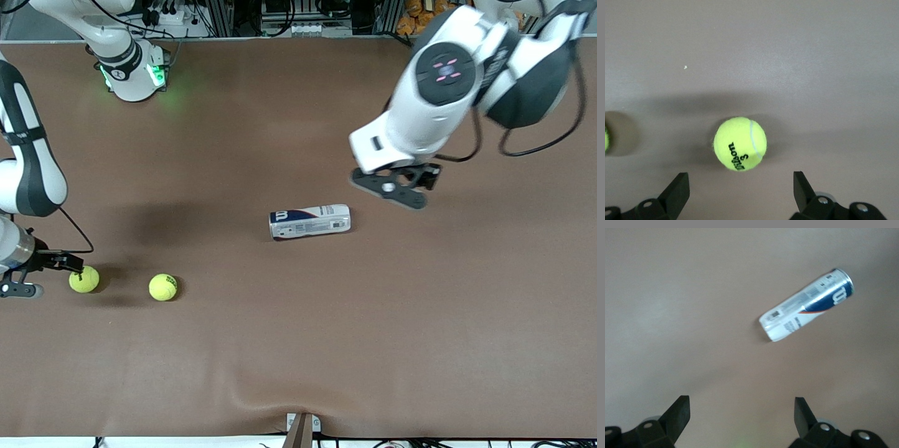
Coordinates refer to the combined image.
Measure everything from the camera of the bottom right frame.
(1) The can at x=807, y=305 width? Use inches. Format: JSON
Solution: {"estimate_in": 2.8}
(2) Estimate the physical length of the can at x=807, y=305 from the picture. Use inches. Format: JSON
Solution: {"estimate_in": 8.5}
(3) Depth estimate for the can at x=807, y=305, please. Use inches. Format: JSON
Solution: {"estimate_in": 15.4}
